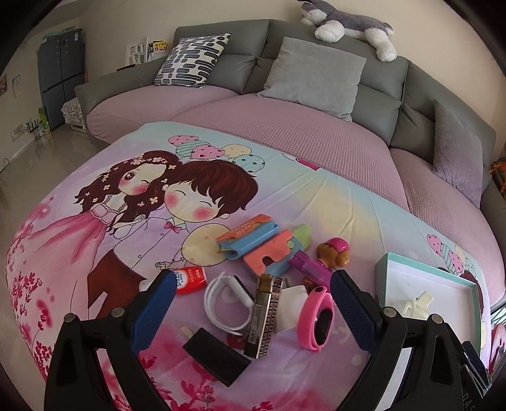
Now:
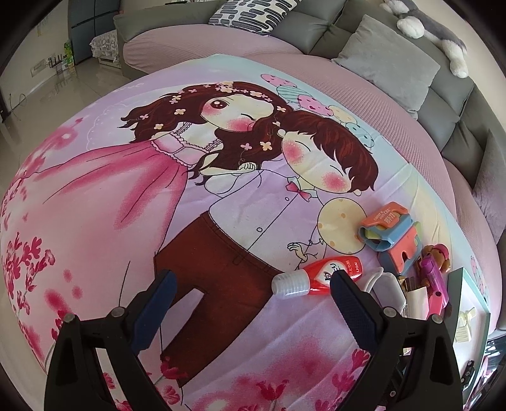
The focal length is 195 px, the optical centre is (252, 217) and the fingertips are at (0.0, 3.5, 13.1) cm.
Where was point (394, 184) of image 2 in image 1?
[279, 196]
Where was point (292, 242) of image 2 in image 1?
[159, 262]
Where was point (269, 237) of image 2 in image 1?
[144, 260]
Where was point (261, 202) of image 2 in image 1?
[144, 239]
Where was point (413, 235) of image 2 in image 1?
[284, 238]
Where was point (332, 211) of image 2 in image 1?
[197, 235]
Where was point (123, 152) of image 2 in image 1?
[76, 220]
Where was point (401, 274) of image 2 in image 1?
[262, 276]
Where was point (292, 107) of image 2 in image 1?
[182, 162]
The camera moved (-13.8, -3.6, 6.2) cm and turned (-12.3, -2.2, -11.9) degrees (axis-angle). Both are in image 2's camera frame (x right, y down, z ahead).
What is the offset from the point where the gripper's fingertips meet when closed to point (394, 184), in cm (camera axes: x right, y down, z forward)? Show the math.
In image 1: (279, 196)
Lens distortion: too large to triangulate
Depth by eye ~ 21.9 cm
Right of the camera ~ 20.1 cm
Down from the camera ~ -4.8 cm
From the fingertips = (right, down, depth) - fingertips = (20.1, -4.8, 21.9) - (0.0, 3.5, 13.1) = (20.1, -8.3, 8.8) cm
Between the fingers? no
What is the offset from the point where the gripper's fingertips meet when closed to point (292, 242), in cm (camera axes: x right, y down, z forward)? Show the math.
In image 1: (159, 262)
Lens distortion: too large to triangulate
Depth by eye ~ 15.3 cm
Right of the camera ~ 3.3 cm
Down from the camera ~ 2.0 cm
From the fingertips = (right, down, depth) - fingertips = (3.3, 2.0, 15.3) - (0.0, 3.5, 13.1) = (3.3, -1.5, 2.2) cm
Between the fingers? no
